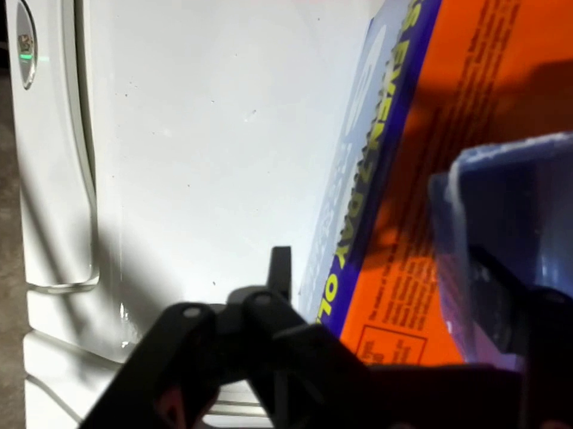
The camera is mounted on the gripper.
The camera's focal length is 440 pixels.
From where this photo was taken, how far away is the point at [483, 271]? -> 0.146 meters
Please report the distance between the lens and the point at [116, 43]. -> 0.437 meters
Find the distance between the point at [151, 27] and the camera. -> 0.429 meters
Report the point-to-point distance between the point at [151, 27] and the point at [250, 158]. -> 0.157 meters
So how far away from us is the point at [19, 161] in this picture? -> 0.527 meters
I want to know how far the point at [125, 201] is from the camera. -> 0.463 meters
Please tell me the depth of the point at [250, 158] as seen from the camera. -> 0.445 meters
